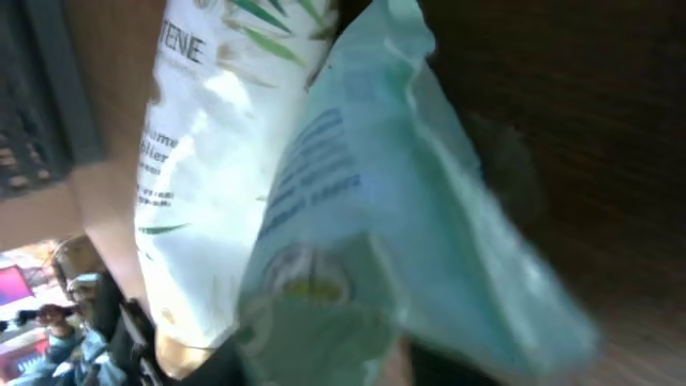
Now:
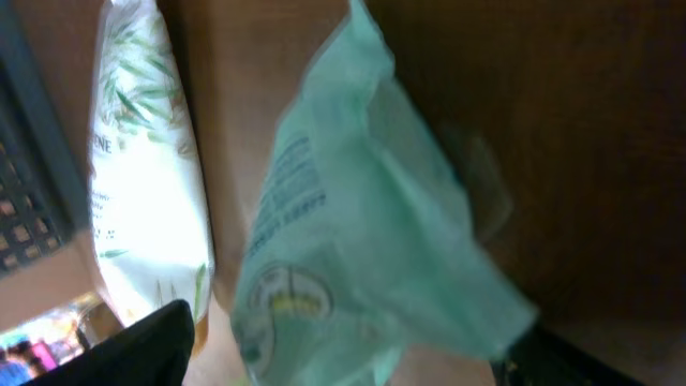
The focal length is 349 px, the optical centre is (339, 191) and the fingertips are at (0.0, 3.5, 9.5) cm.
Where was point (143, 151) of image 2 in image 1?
[257, 70]
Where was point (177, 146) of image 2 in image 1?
[310, 71]
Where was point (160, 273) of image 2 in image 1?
[219, 264]
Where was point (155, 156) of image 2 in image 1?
[274, 83]
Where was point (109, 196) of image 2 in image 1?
[178, 141]
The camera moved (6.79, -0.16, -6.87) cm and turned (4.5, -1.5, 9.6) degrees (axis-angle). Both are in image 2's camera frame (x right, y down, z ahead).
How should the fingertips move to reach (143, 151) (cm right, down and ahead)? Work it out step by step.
In image 1: (257, 70)
Lens distortion: small
With the camera's turn undone = (257, 70) rotated by (-4.5, 1.5, -9.6) degrees = (252, 115)
Shift in x = 252 - 143 = 109 px
Pixels from centre = 252 - 339 = -87 px
Depth = (focal length * move right - pixels from centre * move ahead) / shift = (349 * 6.79 - (-87) * (-6.87)) / 109 = (2369.71 - 597.69) / 109 = 1772.02 / 109 = 16.3 cm
Right of the camera = (x - centre x) * depth / focal length = (143 - 339) * 16.3 / 349 = -9.2 cm
Down from the camera = (y - centre y) * depth / focal length = (151 - 191) * 16.3 / 349 = -1.9 cm
Offset = (right, down, depth) - fingertips = (-9.2, -1.9, 16.3) - (0.0, 3.5, 9.5) = (-9.2, -5.4, 6.8) cm
If I closed now, would that point be between the fingertips? no
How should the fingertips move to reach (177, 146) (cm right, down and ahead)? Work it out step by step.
In image 1: (310, 71)
Lens distortion: small
With the camera's turn undone = (310, 71) rotated by (-4.5, 1.5, -9.6) degrees = (303, 107)
Shift in x = 303 - 177 = 126 px
Pixels from centre = 303 - 339 = -36 px
Depth = (focal length * move right - pixels from centre * move ahead) / shift = (349 * 6.79 - (-36) * (-6.87)) / 126 = (2369.71 - 247.32) / 126 = 2122.39 / 126 = 16.8 cm
Right of the camera = (x - centre x) * depth / focal length = (177 - 339) * 16.8 / 349 = -7.8 cm
Down from the camera = (y - centre y) * depth / focal length = (146 - 191) * 16.8 / 349 = -2.2 cm
Offset = (right, down, depth) - fingertips = (-7.8, -2.2, 16.8) - (0.0, 3.5, 9.5) = (-7.8, -5.7, 7.3) cm
If I closed now, would that point be between the fingertips? no
